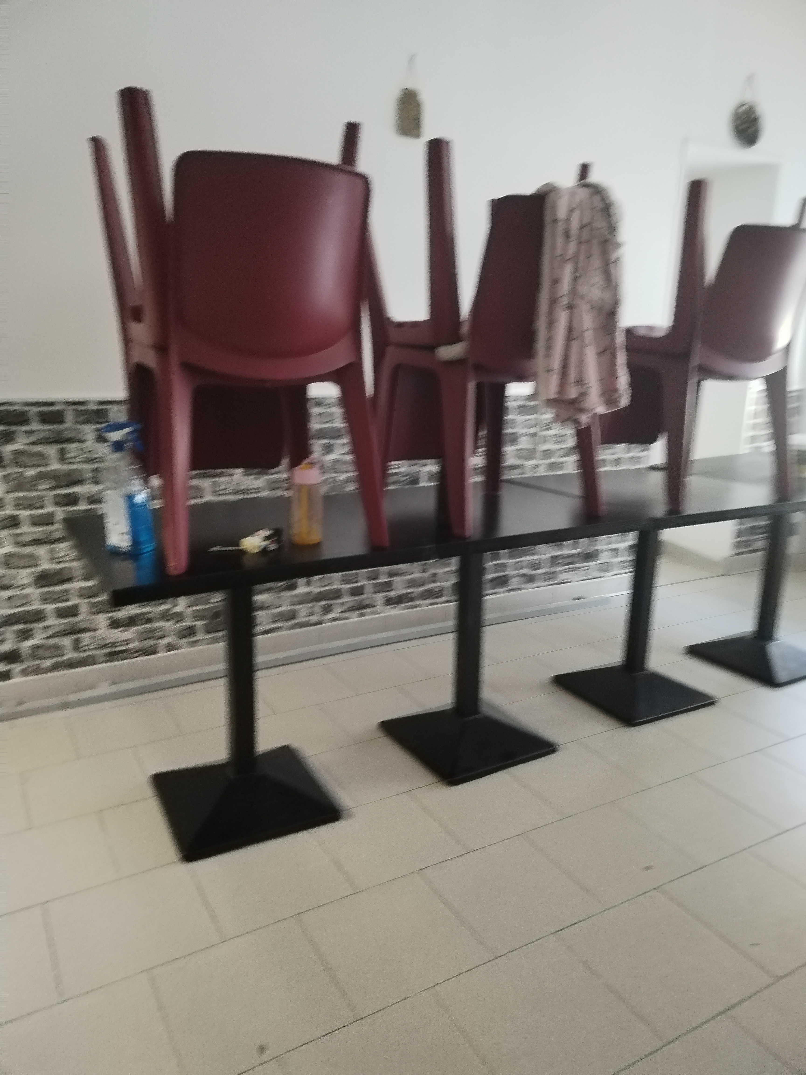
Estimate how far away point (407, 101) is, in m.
2.849
